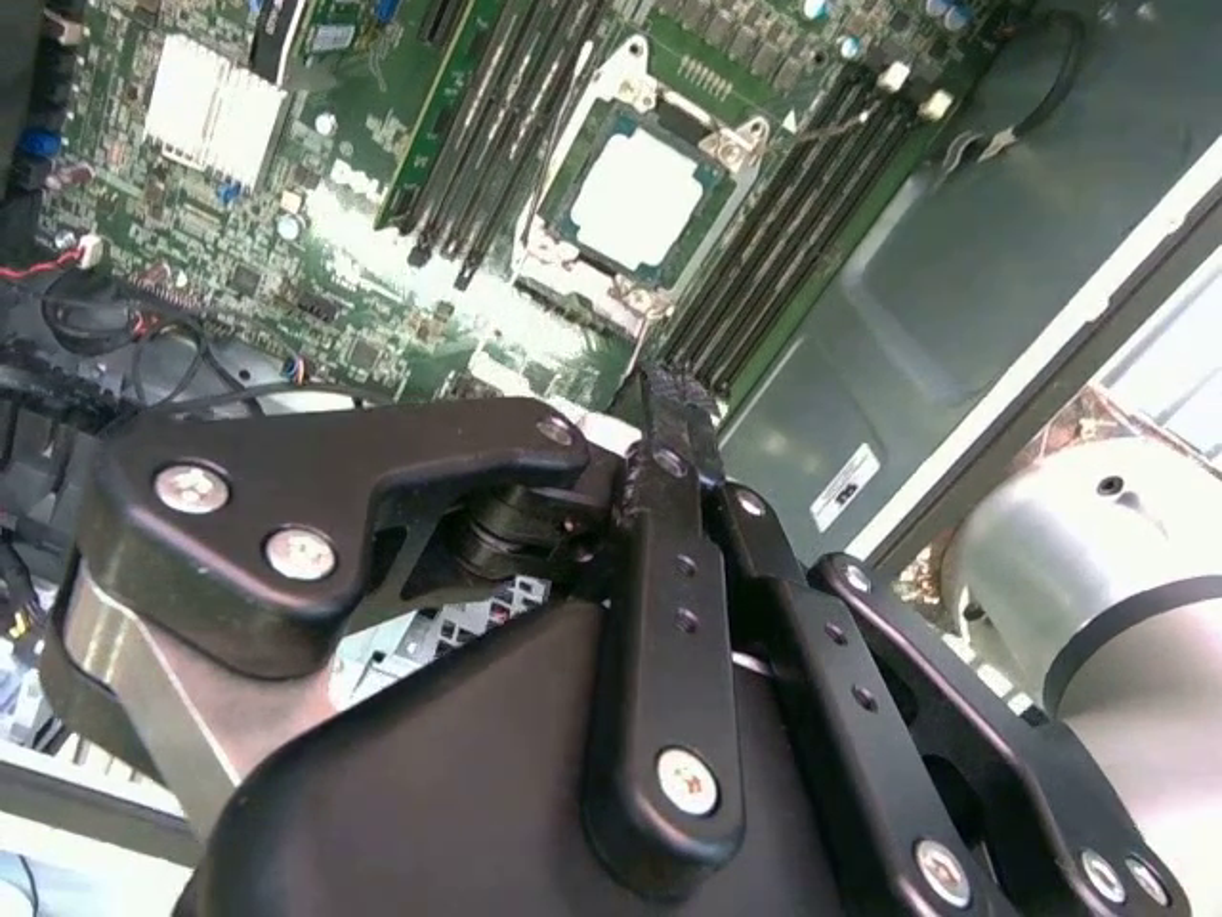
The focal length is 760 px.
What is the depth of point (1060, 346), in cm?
18.3
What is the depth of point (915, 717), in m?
0.103
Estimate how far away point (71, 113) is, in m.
0.294
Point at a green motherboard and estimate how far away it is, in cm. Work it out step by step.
Location: (426, 199)
Opposite edges: (44, 203), (884, 203)
Apparent size = 884 - 44 = 840 px
True size ≈ 34.8 cm
Depth = focal length * true size / apparent size = 760 * 34.8 / 840 = 31.5 cm
